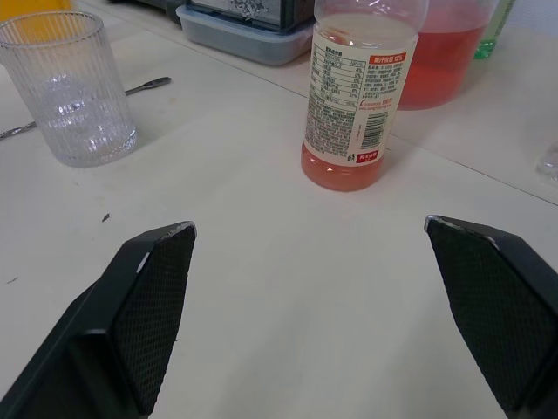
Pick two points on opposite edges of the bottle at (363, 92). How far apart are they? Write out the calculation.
True span ~ 5.6 cm
Edges: (311, 88), (399, 96)
Apparent span = sqrt((399 - 311)**2 + (96 - 88)**2) = 88 px
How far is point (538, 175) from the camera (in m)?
0.275
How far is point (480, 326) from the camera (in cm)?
7.6
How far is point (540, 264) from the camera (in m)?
0.066
